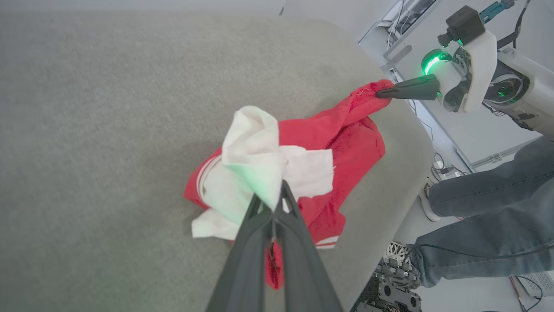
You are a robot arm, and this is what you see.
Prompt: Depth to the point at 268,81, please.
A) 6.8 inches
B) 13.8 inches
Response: B) 13.8 inches

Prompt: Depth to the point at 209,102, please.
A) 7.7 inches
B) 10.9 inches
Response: B) 10.9 inches

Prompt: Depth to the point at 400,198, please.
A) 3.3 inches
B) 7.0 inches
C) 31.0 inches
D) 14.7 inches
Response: D) 14.7 inches

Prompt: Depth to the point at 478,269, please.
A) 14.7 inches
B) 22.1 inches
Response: B) 22.1 inches

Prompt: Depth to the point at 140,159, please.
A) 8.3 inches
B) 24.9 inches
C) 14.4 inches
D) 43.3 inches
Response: A) 8.3 inches

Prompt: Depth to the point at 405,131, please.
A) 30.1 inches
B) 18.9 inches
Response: B) 18.9 inches

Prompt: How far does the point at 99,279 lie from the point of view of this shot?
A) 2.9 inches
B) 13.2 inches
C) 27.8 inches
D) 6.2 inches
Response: D) 6.2 inches

